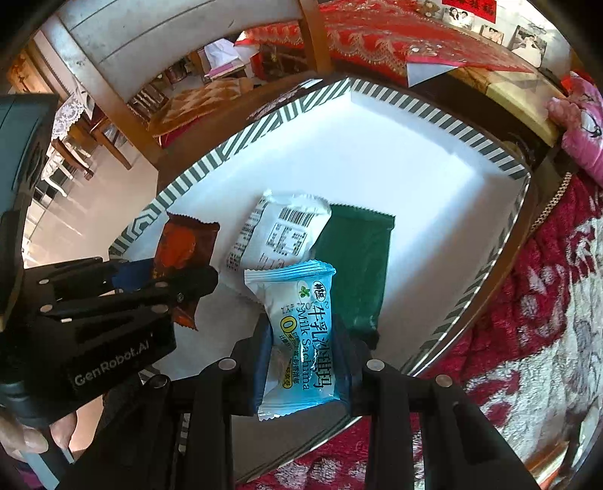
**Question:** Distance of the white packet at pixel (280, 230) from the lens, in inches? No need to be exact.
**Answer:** Roughly 6 in from the viewpoint.

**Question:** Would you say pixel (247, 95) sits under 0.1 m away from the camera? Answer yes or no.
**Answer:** No

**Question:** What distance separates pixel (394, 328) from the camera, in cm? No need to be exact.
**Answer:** The depth is 13 cm.

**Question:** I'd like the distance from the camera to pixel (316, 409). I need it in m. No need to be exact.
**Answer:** 0.12 m, roughly.

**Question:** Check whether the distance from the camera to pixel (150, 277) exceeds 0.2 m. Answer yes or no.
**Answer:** No

